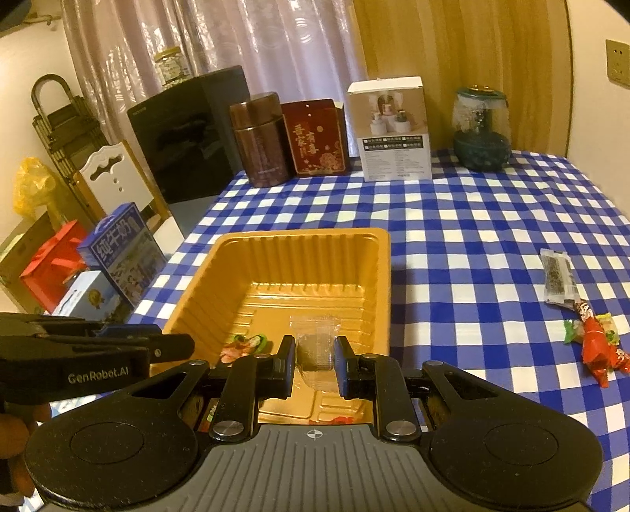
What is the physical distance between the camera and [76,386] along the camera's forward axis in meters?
0.085

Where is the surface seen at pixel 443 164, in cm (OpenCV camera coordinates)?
(27.0, -22.5, 54.3)

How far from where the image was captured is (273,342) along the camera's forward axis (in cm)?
31.4

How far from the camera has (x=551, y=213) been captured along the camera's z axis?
0.365 metres

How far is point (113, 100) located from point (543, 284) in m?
2.288

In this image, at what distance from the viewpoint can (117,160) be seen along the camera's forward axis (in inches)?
44.37

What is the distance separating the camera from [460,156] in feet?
1.661

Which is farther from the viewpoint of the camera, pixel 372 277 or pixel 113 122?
pixel 113 122

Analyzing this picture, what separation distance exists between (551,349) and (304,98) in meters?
1.504

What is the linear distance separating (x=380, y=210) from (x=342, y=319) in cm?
22.5

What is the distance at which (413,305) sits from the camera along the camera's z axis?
12.33 inches

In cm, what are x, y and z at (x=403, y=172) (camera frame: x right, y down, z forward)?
(16.8, -18.9, 51.5)

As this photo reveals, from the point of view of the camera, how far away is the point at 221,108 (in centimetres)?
72.6

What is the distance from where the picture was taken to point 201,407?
74mm

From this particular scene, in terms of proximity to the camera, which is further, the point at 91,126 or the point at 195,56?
the point at 91,126

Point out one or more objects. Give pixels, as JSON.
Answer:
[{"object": "red-wrapped candies", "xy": [599, 346]}, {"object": "clear plastic-wrapped snack", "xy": [315, 346]}]

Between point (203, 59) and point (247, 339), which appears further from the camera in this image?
point (203, 59)

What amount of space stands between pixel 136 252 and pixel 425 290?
2.797ft
